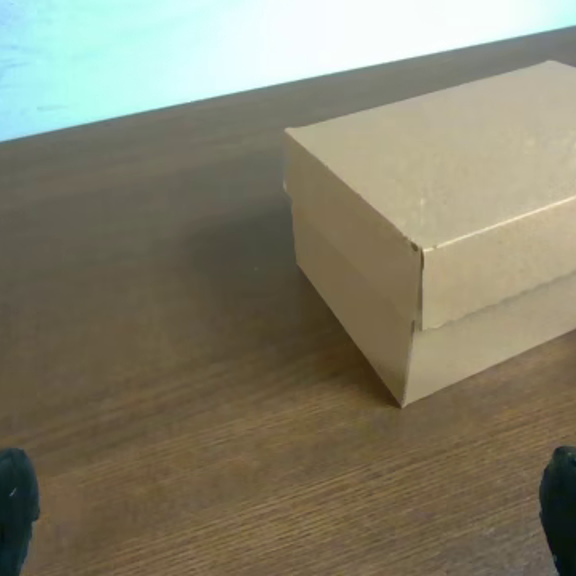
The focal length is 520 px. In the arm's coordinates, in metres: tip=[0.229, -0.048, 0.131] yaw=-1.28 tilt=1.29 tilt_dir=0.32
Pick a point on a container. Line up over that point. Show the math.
Container: at (516, 210)
Where the gripper would land: below the image
Offset right in the image ~ 0.089 m
Offset up in the image ~ 0.133 m
Image right, in the arm's axes = (cos(yaw), sin(yaw)) = (cos(-1.28), sin(-1.28)) = (0.287, -0.958)
Image up, in the arm's axes = (-sin(yaw), cos(yaw)) = (0.958, 0.287)
Move = offset right * image right + offset up * image up = 0.089 * (0.287, -0.958) + 0.133 * (0.958, 0.287) = (0.153, -0.047) m
Target = tip + move = (0.229, -0.048) + (0.153, -0.047) = (0.382, -0.095) m
Length of the move = sqrt(0.153**2 + (-0.047)**2) = 0.160 m
Lined up before moving (within 0.02 m)? 0.160 >= 0.02, so no
